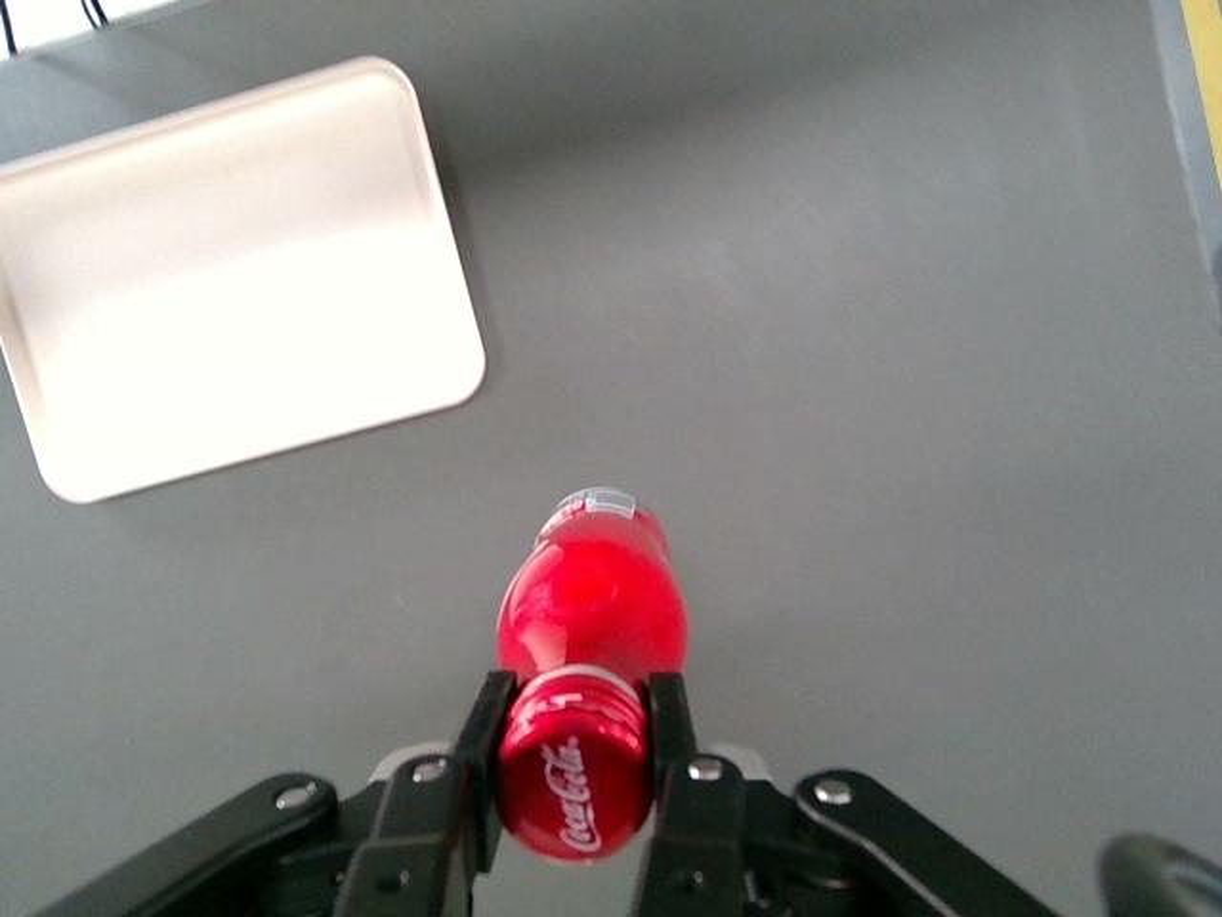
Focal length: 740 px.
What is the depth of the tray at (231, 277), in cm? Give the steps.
Real size ≈ 27.2 cm
Opposite edges: (180, 114), (270, 454)
Size in the image = √((270 − 180)² + (454 − 114)²) = 352 px
Depth = focal length × real size / size in the image = 740 × 27.2 / 352 = 57.2 cm
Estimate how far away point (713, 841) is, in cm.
8.9
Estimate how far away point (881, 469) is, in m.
0.560
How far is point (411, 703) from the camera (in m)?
0.593
